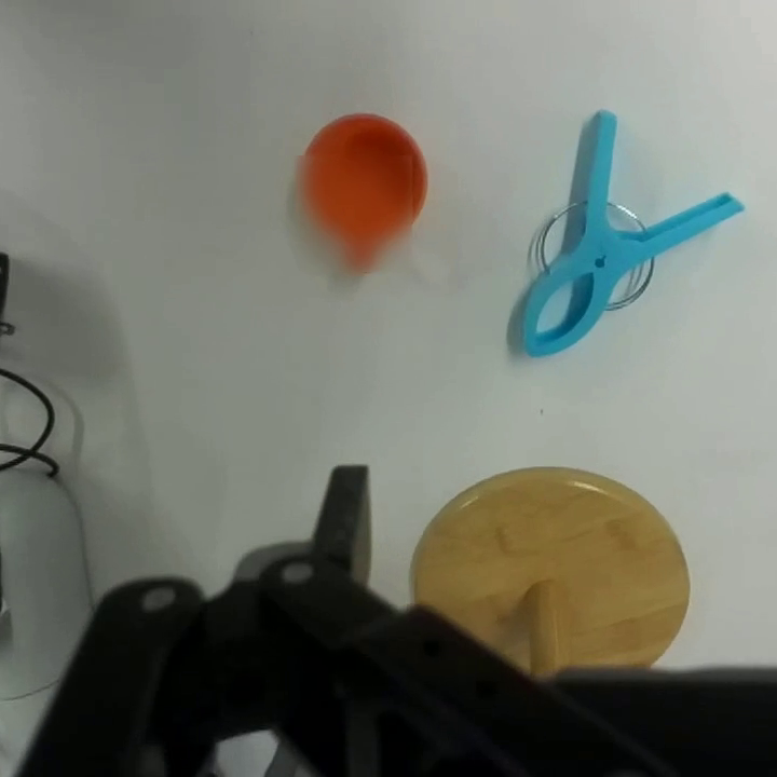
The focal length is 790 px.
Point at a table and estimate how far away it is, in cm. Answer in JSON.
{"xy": [218, 356], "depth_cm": 44.3}
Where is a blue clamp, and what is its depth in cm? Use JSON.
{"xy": [611, 253], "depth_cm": 38.1}
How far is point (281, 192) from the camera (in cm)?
40.4
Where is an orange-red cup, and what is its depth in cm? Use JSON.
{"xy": [363, 177], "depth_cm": 36.4}
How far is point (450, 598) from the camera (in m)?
0.47
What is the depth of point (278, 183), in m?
0.40
